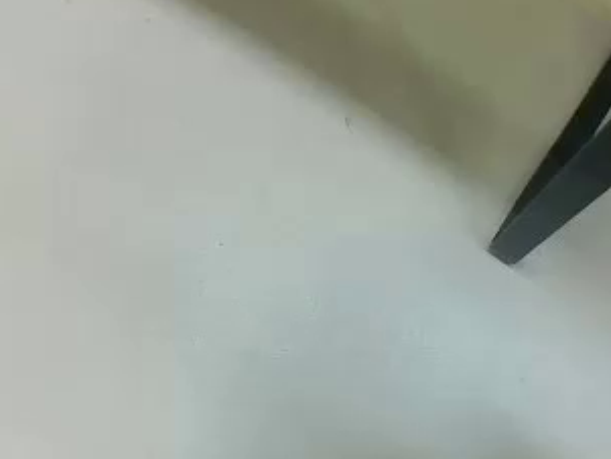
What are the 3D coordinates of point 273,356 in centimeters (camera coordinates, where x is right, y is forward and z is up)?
(-1.1, 23.5, -4.1)

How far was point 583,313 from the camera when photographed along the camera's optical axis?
23.3 centimetres

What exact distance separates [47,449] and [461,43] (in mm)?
202

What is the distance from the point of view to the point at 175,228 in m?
0.25

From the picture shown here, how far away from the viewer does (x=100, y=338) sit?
23.9 cm

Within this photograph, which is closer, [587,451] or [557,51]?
[587,451]

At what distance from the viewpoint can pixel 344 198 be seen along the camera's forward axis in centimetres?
24.5

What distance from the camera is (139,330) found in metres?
0.24

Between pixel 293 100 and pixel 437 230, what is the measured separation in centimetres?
6.7

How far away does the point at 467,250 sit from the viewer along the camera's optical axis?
0.24 metres

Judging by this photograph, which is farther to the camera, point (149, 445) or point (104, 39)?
point (104, 39)

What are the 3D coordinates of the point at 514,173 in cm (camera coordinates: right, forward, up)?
(7.1, 24.4, 2.0)

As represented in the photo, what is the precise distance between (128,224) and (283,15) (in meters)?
0.09

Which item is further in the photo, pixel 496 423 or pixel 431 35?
pixel 431 35

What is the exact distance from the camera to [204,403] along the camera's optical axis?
23.2 centimetres

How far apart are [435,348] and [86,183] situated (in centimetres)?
13.2

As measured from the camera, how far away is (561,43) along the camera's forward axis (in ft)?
0.84

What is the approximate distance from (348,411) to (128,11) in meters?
0.17

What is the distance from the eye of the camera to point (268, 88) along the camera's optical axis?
256mm

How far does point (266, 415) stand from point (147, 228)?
0.07 metres

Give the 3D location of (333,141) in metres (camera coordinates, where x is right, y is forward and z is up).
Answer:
(0.009, 0.250, 0.030)
